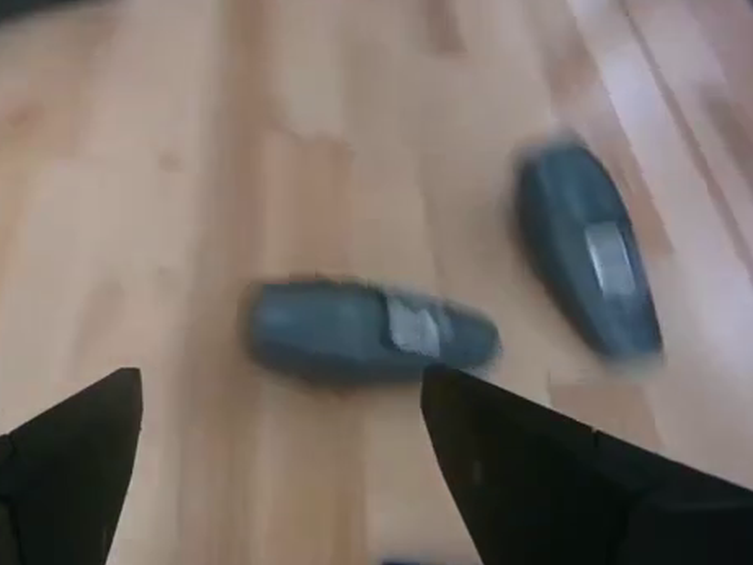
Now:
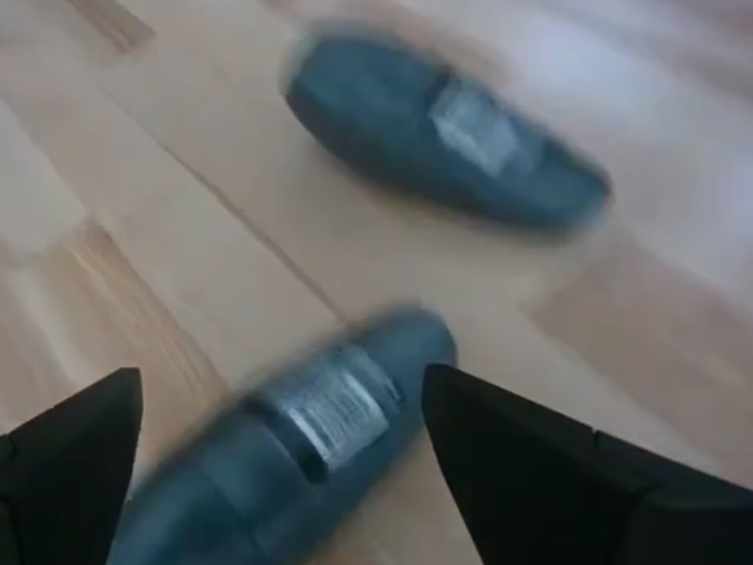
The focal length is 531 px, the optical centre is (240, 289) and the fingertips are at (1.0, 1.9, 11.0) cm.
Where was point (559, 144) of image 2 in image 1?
[653, 307]
